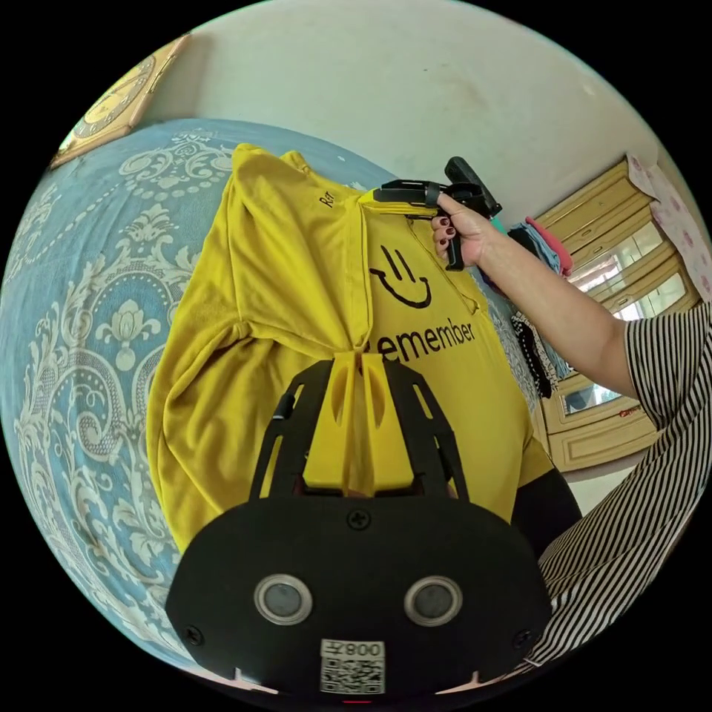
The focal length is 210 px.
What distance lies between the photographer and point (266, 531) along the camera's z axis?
4.2cm

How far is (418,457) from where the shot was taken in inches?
2.73

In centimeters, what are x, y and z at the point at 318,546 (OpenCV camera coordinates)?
(-1.1, 4.6, 4.0)

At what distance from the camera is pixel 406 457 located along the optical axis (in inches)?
2.74

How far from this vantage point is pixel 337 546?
0.131ft

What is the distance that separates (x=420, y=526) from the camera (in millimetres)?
44

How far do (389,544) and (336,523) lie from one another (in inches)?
0.59

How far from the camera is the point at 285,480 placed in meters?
0.06

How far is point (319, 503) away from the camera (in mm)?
50

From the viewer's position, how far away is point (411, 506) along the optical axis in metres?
0.05

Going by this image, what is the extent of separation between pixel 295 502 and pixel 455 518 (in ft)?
0.15

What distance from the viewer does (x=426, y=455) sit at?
0.07 meters

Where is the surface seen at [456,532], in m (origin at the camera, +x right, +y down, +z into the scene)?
(0.026, 0.046, 0.041)

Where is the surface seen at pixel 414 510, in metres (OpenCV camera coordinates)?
(0.015, 0.041, 0.048)
